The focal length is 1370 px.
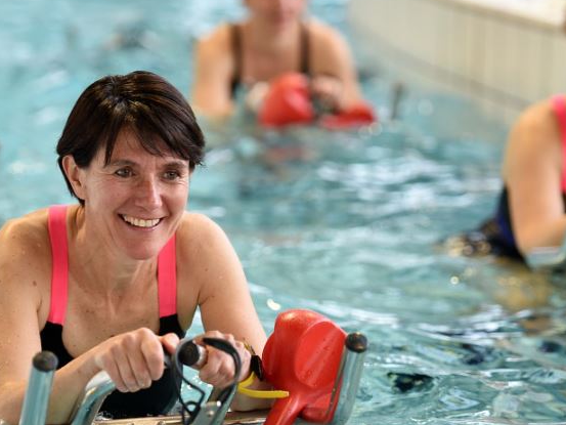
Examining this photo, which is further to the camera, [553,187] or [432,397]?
[553,187]

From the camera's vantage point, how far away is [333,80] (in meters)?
6.31

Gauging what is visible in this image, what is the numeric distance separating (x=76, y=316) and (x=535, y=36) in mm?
4087

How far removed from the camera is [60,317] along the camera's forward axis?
284 cm

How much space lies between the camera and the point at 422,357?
371 cm

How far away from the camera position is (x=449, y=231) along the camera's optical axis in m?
5.15

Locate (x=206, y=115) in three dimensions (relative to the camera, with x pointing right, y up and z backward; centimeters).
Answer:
(-36, 46, -642)

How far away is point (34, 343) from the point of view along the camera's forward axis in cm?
272

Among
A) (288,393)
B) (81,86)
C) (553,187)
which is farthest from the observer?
(81,86)

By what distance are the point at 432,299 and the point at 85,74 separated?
4107 millimetres

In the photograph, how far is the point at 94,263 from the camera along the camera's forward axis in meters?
2.86

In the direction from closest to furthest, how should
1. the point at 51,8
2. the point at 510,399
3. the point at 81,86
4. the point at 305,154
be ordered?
the point at 510,399 < the point at 305,154 < the point at 81,86 < the point at 51,8

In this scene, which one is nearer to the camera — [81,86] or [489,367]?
[489,367]

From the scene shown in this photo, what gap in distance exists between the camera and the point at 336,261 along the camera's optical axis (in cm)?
469

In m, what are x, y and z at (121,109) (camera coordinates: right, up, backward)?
(-0.30, 0.19, -2.54)

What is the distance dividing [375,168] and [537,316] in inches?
84.7

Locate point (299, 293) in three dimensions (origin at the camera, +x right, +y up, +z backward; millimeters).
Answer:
(51, -254, -4308)

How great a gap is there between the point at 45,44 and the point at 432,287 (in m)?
5.23

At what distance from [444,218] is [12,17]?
17.6ft

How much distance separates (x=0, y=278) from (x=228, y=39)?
13.1 ft

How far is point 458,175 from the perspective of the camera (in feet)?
19.9

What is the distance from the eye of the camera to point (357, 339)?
240 cm

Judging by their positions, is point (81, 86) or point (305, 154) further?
point (81, 86)
